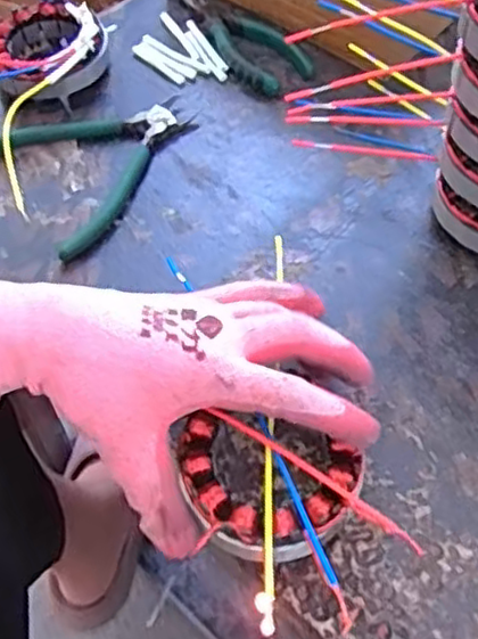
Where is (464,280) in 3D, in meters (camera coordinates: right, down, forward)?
(0.137, -0.024, 0.459)

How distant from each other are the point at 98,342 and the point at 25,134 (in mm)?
250

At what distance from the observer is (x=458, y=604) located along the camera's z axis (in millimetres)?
364

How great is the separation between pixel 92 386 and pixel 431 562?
0.584 feet

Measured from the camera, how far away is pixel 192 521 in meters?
0.366

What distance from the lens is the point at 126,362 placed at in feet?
1.114

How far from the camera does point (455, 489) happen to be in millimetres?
393

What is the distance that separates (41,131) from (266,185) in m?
0.164

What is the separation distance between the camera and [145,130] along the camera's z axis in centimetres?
52.3

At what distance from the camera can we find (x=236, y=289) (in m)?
0.400

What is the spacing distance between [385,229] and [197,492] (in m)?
0.212

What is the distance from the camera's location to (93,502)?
714mm

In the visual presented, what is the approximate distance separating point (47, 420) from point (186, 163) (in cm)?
36.4

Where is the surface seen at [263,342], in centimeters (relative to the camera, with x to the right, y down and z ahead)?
(1.2, 0.9, 36.7)

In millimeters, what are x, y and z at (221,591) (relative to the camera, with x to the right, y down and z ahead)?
(-15, 251, 769)

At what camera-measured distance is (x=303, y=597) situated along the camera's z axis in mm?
369

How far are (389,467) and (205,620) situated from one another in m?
0.427

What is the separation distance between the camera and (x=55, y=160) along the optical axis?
0.518m
